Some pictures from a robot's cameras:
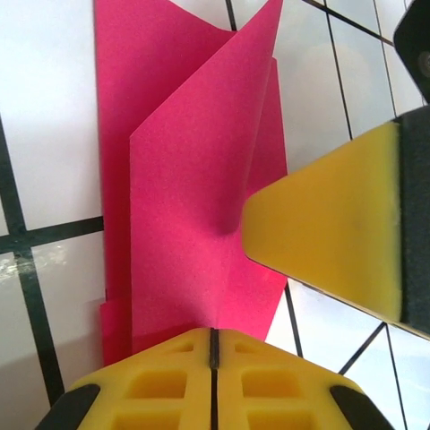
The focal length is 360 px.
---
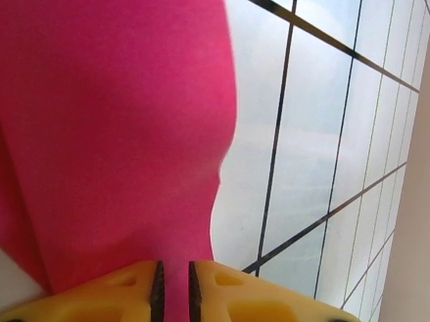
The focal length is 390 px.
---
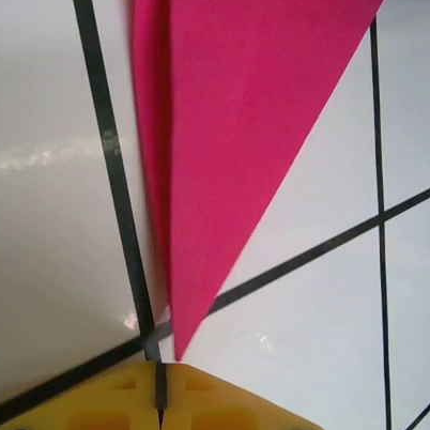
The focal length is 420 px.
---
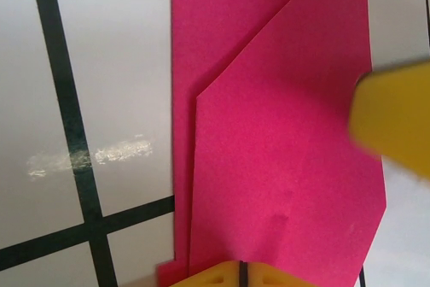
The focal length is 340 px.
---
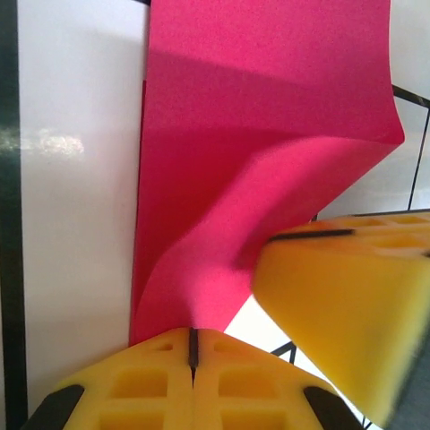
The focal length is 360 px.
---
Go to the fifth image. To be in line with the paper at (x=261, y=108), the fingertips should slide 1.8 cm right.
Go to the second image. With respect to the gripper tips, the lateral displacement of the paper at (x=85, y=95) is 1.8 cm left.
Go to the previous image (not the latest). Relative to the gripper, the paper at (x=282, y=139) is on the right.
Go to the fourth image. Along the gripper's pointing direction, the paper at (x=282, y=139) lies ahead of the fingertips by 3.3 cm.
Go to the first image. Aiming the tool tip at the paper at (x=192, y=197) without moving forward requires 0.7 cm left and 3.0 cm up.
